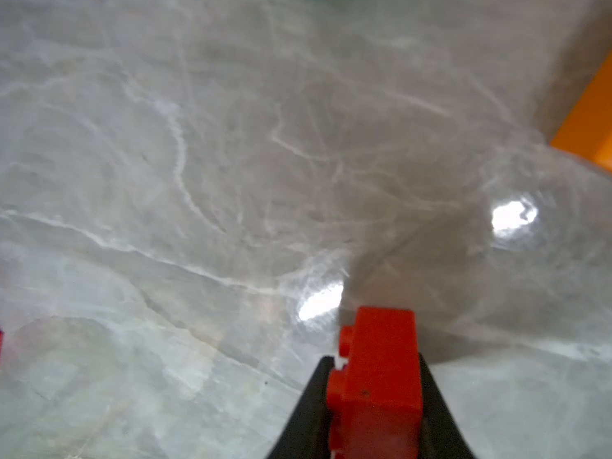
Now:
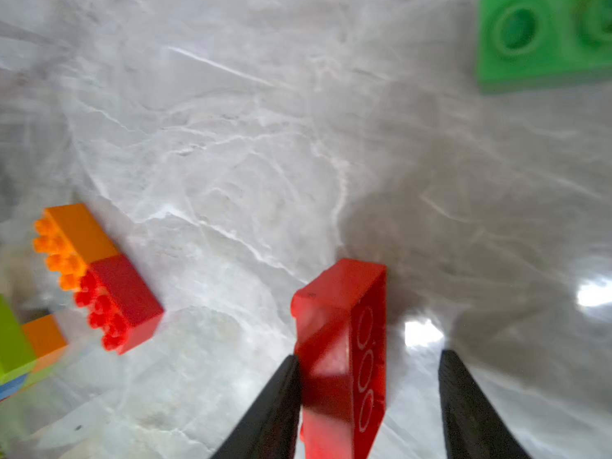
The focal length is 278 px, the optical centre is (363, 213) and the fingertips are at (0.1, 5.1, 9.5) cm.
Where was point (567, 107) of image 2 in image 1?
[403, 9]
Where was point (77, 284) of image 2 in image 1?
out of view
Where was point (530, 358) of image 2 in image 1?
[406, 289]
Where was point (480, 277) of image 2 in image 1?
[348, 219]
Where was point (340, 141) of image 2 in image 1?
[159, 77]
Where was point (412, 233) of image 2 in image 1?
[271, 182]
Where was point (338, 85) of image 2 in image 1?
out of view
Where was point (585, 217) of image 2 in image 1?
[435, 136]
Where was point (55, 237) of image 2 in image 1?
out of view
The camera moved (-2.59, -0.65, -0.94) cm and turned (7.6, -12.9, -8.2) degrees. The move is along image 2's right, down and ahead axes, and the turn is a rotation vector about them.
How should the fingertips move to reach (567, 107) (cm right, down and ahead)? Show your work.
Match in image 1: (403, 9)
Lens distortion: small
With the camera's turn undone = (403, 9) rotated by (-7.6, 12.9, 8.2) degrees = (490, 61)
Shift in x = 490 − 567 = -77 px
Pixels from centre = 490 − 363 = 127 px
Depth = (focal length × move right − pixels from centre × move ahead) / shift = (278 × (-2.59) − 127 × (-0.94)) / (-77) = (-720.02 − (-119.38)) / (-77) = -600.64 / (-77) = 7.8 cm
Right of the camera ≈ 5.8 cm
Down from the camera ≈ -2.8 cm
Offset = (right, down, depth) − fingertips = (5.8, -2.8, 7.8) − (0.1, 5.1, 9.5) = (5.7, -7.9, -1.7) cm
Between the fingers? no
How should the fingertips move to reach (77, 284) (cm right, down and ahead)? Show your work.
Match in image 1: out of view, so can't triangulate
Estimated depth ≈ 17.8 cm
Right of the camera ≈ -18.4 cm
Down from the camera ≈ 4.3 cm
Offset = (right, down, depth) − fingertips = (-18.4, 4.3, 17.8) − (0.1, 5.1, 9.5) = (-18.5, -0.8, 8.3) cm
Between the fingers? no
